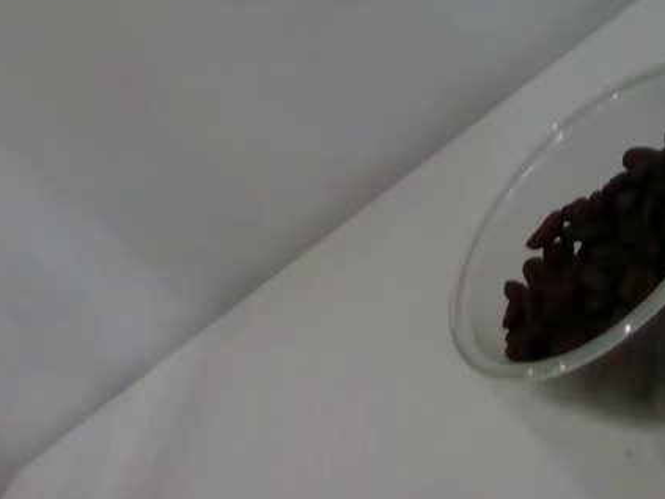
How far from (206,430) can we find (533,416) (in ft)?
0.921

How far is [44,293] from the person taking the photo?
679mm

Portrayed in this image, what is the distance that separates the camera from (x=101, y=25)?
50.7cm

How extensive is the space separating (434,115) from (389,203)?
0.054 metres

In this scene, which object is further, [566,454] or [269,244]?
[269,244]

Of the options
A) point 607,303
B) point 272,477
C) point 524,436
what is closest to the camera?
point 607,303

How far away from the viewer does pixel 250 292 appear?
648 mm

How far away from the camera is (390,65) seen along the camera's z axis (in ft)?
1.641

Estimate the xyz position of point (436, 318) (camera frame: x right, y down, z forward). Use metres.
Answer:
(0.045, 0.030, 0.411)

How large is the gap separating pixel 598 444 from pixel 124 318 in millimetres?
459

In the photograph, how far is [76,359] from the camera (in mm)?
731

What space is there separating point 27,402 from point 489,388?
0.537 metres

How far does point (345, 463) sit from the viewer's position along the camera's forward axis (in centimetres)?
40.4

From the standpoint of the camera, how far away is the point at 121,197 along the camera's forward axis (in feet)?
1.962

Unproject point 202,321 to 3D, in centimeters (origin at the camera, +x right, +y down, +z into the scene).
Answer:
(-9.3, 5.2, 67.5)

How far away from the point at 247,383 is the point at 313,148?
141 millimetres

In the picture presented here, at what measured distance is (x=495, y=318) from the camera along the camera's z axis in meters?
0.251

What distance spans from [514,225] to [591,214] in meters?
0.023

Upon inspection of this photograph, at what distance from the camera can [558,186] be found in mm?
263

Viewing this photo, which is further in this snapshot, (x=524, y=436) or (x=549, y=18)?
(x=549, y=18)

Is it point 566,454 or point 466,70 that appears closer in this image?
point 566,454

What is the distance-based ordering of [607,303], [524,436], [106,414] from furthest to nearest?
[106,414] > [524,436] > [607,303]

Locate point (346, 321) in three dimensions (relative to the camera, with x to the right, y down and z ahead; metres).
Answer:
(0.007, 0.037, 0.484)
